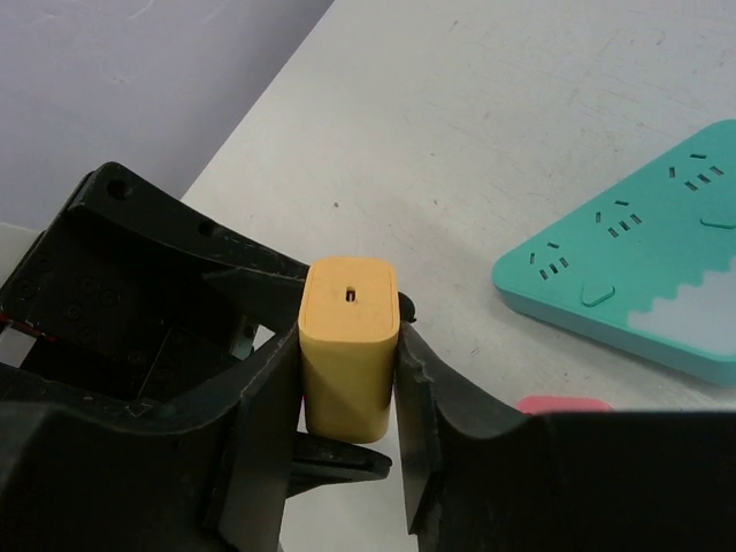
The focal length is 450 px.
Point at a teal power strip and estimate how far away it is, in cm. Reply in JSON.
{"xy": [633, 273], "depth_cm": 22.2}
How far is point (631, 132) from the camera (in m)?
0.29
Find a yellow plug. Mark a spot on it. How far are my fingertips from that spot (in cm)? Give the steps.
Where the fingertips would meet: at (349, 333), depth ~ 14.9 cm
Yellow plug: at (349, 315), depth ~ 12.4 cm
Forward = object depth - fingertip depth = 12.4 - 14.9 = -2.5 cm
Right of the fingertips ~ 0.1 cm
Down from the fingertips ~ -0.8 cm
Straight-line distance = sqrt(forward**2 + right**2 + down**2) = sqrt((-2.5)**2 + 0.1**2 + (-0.8)**2) = 2.6 cm
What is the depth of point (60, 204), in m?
0.58
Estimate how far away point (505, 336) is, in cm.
28.9
